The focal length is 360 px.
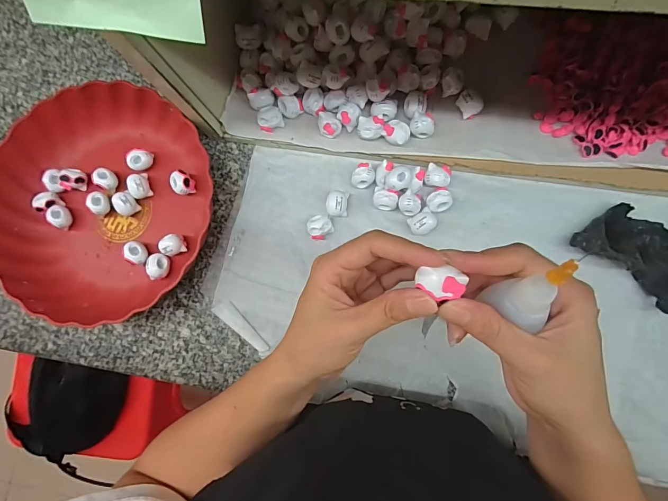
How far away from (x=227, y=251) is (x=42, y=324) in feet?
0.76

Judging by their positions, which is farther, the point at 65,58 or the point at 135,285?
the point at 65,58

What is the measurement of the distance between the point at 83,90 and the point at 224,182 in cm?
17.3

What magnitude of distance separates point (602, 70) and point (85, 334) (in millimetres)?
583

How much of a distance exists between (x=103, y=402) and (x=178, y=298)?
384mm

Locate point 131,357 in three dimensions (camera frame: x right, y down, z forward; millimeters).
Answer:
(-218, 115, 386)

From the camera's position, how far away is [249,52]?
36.9cm

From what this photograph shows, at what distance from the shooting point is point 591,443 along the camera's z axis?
18.9cm

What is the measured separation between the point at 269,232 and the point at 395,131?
0.536 feet

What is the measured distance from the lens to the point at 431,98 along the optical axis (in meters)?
0.36

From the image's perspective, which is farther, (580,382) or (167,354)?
(167,354)

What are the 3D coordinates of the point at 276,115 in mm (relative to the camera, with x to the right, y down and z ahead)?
(-58, -135, 361)

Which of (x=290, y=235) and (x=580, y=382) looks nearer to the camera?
(x=580, y=382)

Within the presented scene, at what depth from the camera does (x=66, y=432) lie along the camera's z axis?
2.004 feet

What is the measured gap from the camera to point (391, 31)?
34.3 centimetres

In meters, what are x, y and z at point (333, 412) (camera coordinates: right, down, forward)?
(-0.001, 0.120, 0.267)

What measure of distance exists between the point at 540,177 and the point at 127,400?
2.391ft

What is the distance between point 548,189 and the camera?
35.6cm

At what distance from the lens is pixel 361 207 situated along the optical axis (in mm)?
371

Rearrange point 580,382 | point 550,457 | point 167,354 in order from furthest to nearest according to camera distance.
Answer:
point 167,354, point 550,457, point 580,382

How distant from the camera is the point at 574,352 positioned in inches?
6.89

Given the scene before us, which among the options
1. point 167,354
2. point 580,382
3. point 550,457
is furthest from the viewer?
point 167,354

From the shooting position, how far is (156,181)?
0.40m
